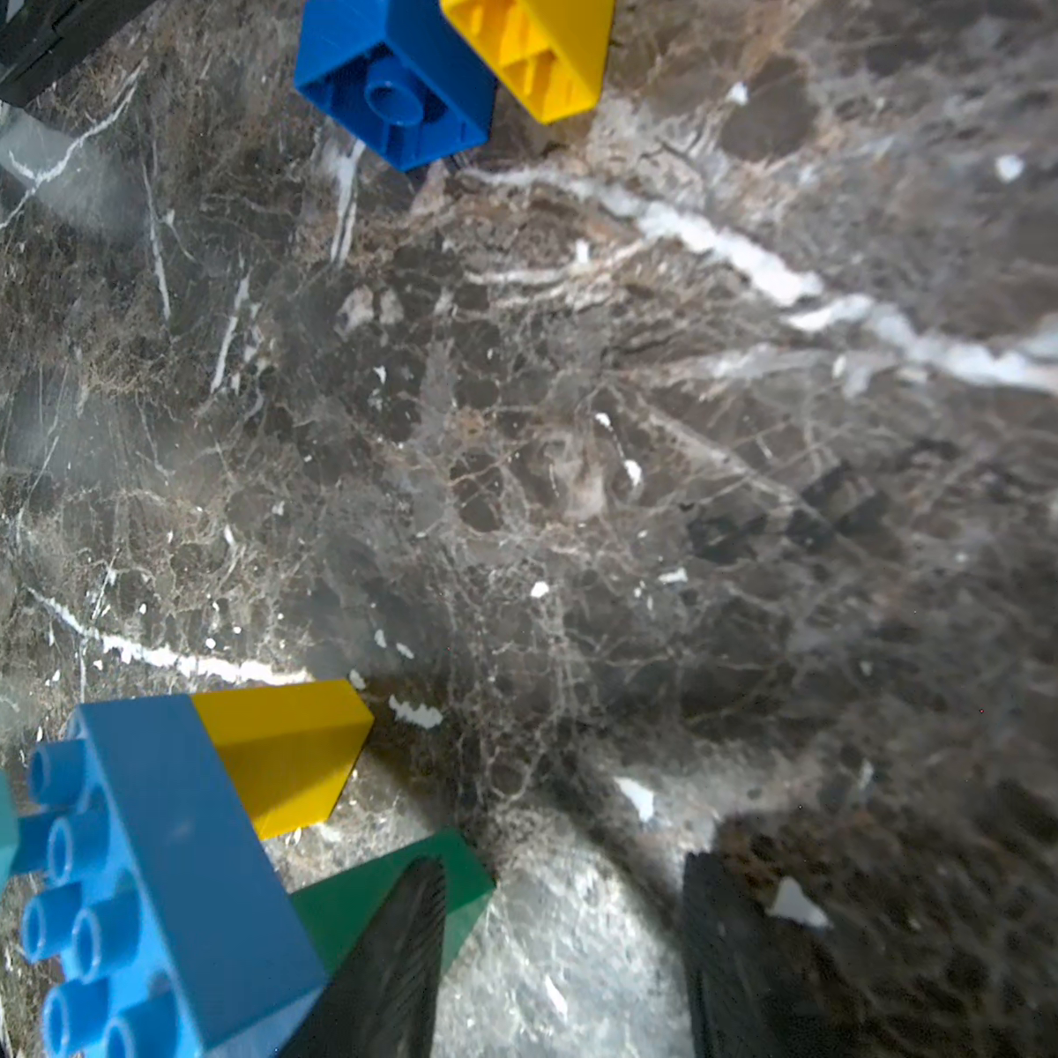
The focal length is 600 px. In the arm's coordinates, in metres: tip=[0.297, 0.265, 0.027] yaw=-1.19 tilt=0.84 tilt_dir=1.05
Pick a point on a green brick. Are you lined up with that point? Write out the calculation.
Green brick: pixel (336, 905)
Spot straight below the gripper: (607, 854)
Offset right in the picture ≈ -0.038 m
Offset up in the picture ≈ -0.007 m
Picture right, in the arm's axes = (cos(yaw), sin(yaw)) = (cos(-1.19), sin(-1.19)) = (0.372, -0.928)
Picture up, in the arm's axes = (-sin(yaw), cos(yaw)) = (0.928, 0.372)
Move = offset right * picture right + offset up * picture up = -0.038 * (0.372, -0.928) + (-0.007) * (0.928, 0.372) = (-0.021, 0.033) m
Goal = tip + move = (0.297, 0.265) + (-0.021, 0.033) = (0.276, 0.298) m
Distance to move = sqrt((-0.021)^2 + 0.033^2) = 0.039 m
Lined up (within 0.02 m)? 0.039 >= 0.02, so no
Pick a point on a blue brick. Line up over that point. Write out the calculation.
Blue brick: pixel (389, 68)
Spot straight below the gripper: (607, 854)
Offset right in the picture ≈ -0.036 m
Offset up in the picture ≈ 0.150 m
Picture right, in the arm's axes = (cos(yaw), sin(yaw)) = (cos(-1.19), sin(-1.19)) = (0.372, -0.928)
Picture up, in the arm's axes = (-sin(yaw), cos(yaw)) = (0.928, 0.372)
Move = offset right * picture right + offset up * picture up = -0.036 * (0.372, -0.928) + 0.150 * (0.928, 0.372) = (0.126, 0.089) m
Goal = tip + move = (0.297, 0.265) + (0.126, 0.089) = (0.423, 0.354) m
Distance to move = sqrt(0.126^2 + 0.089^2) = 0.154 m
Lined up already (within 0.02 m)? 0.154 >= 0.02, so no
